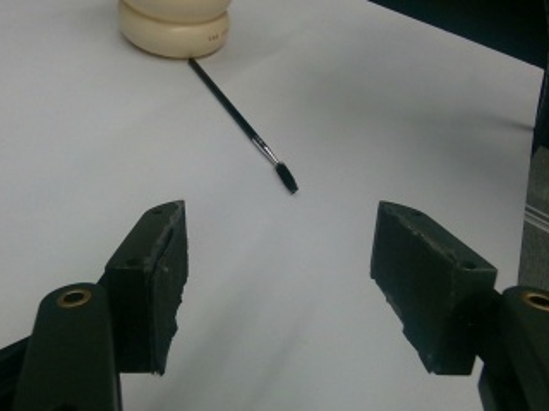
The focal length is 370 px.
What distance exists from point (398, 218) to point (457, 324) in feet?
0.089

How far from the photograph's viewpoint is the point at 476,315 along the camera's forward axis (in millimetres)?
74

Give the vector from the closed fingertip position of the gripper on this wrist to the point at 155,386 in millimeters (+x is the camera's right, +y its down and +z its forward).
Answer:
(-56, 75, 51)

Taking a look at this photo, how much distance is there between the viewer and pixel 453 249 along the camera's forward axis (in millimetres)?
79

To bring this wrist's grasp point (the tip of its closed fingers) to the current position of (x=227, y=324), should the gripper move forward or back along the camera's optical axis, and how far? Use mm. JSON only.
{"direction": "forward", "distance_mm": 77}

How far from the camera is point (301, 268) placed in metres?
0.223

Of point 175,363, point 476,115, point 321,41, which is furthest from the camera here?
point 321,41

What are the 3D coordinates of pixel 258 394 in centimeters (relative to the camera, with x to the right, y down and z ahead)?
(-0.8, 8.9, 17.3)

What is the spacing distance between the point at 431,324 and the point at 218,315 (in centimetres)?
13.3

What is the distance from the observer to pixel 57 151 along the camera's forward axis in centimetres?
23.5

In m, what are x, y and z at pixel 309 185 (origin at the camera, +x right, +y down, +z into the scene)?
(0.024, -0.014, 0.268)

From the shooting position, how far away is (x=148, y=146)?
256 millimetres

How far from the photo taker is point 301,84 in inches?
13.66

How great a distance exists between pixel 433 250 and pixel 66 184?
0.216 meters

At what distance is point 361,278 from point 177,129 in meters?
0.166

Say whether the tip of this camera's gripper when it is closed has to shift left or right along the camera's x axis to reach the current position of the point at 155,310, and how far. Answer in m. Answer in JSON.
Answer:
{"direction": "left", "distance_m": 0.025}

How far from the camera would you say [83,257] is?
0.194 metres

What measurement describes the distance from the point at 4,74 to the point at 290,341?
28.5 centimetres

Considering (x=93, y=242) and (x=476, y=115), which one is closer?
(x=93, y=242)

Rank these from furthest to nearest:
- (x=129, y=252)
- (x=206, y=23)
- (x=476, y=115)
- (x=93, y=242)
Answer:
(x=476, y=115) → (x=206, y=23) → (x=93, y=242) → (x=129, y=252)

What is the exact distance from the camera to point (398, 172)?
29.9 cm

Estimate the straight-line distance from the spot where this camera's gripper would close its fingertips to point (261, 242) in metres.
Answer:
0.116

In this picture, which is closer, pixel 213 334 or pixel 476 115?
pixel 213 334

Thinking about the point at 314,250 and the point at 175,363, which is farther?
the point at 314,250

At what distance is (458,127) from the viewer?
1.182 ft

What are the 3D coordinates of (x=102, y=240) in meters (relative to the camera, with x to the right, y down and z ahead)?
(-0.097, 0.020, 0.203)

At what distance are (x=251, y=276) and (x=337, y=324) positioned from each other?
5.4cm
